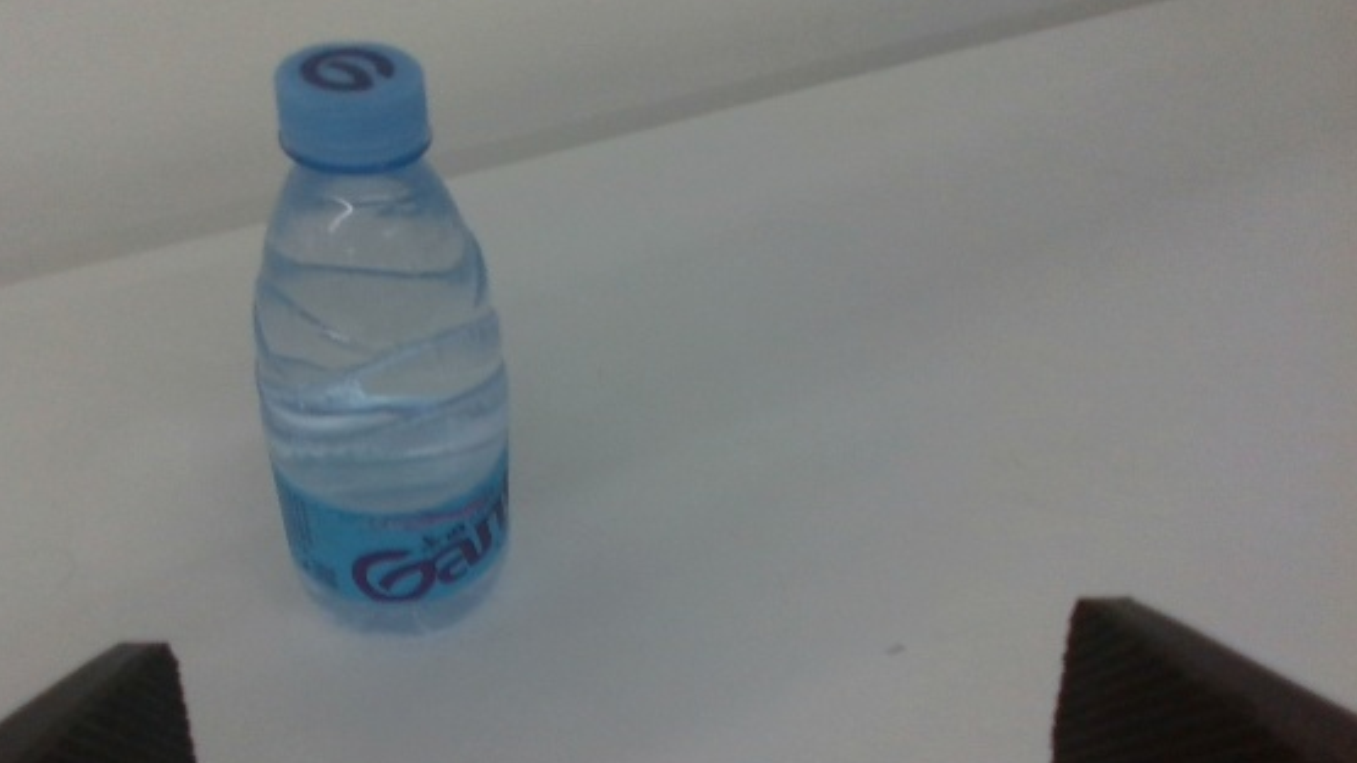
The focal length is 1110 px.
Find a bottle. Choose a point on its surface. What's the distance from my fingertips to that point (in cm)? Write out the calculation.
Where the fingertips would meet: at (614, 720), depth ≈ 11.9 cm
Bottle: at (377, 326), depth ≈ 25.6 cm
Forward = object depth − fingertip depth = 25.6 − 11.9 = 13.7 cm
Right of the fingertips ≈ -5.0 cm
Down from the fingertips ≈ -5.6 cm
Total distance = √(forward² + right² + down²) = √(13.7² + (-5.0)² + (-5.6)²) = 15.6 cm
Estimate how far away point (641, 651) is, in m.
0.343
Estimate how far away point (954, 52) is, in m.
0.664
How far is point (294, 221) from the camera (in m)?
0.249
